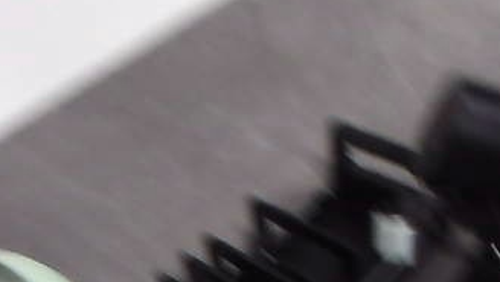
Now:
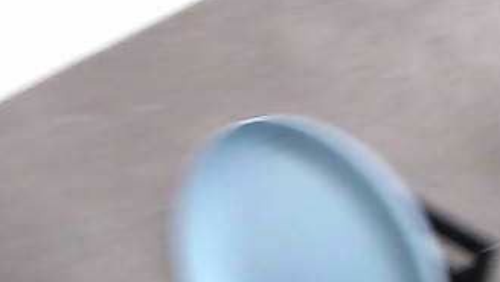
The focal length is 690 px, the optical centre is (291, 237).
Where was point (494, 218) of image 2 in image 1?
hidden
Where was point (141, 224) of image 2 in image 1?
[160, 202]
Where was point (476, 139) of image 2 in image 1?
[448, 96]
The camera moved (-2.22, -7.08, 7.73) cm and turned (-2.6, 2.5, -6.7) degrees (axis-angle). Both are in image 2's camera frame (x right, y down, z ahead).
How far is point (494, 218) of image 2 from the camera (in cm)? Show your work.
Match in image 1: hidden, so can't triangulate
Depth: about 58.3 cm
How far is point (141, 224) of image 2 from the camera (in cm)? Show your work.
Match in image 1: (160, 202)
Lens distortion: small
Without the rotation = (160, 202) rotated by (2.6, -2.5, 6.7) degrees = (135, 153)
Parallax in y = 153 - 224 = -71 px
Pixels from centre = 153 - 237 = -84 px
Depth = (focal length * move down - pixels from centre * move ahead) / parallax = (690 * (-7.08) - (-84) * 7.73) / (-71) = (-4885.2 - (-649.32)) / (-71) = -4235.88 / (-71) = 59.7 cm
